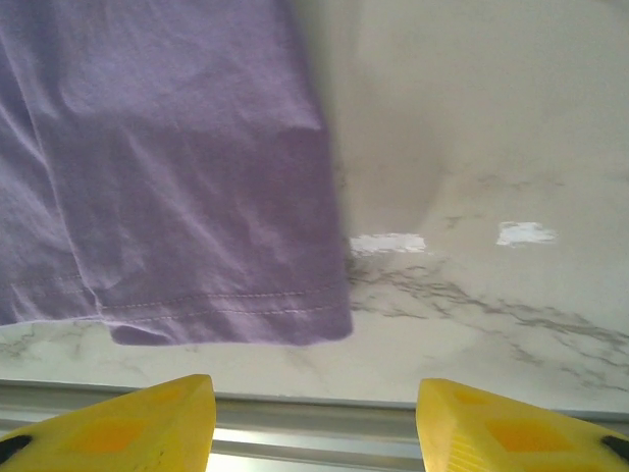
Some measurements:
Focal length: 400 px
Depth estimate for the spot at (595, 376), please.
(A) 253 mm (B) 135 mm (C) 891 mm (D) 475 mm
B
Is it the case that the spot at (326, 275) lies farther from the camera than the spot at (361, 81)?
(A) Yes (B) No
A
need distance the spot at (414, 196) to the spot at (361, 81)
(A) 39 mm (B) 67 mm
A
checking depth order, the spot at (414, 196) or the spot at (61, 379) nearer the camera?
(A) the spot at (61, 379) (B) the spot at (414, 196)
B
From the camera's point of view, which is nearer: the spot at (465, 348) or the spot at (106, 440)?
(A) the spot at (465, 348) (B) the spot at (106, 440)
B
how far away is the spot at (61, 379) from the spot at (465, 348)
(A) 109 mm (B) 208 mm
B
